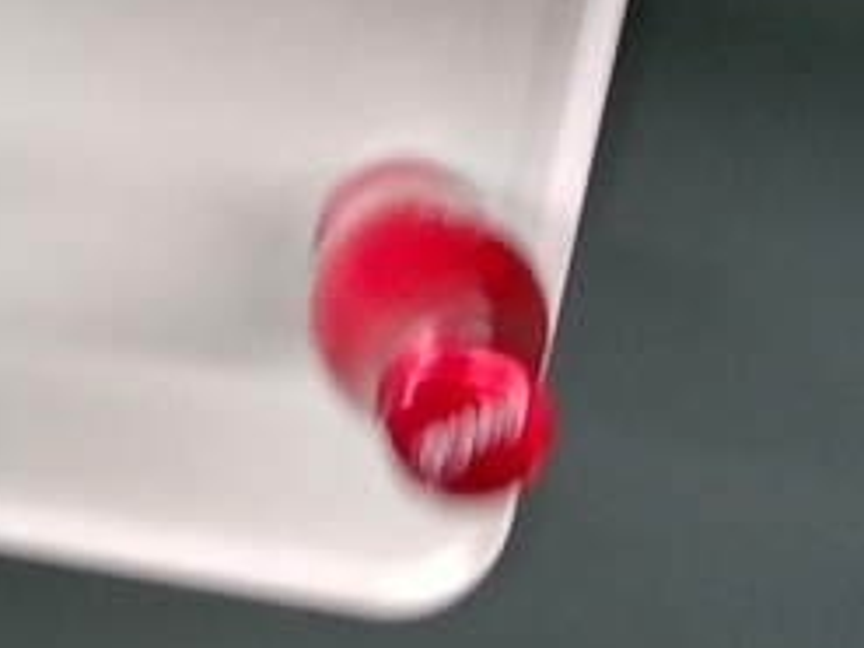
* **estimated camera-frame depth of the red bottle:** 0.285 meters
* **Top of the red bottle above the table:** 0.130 meters
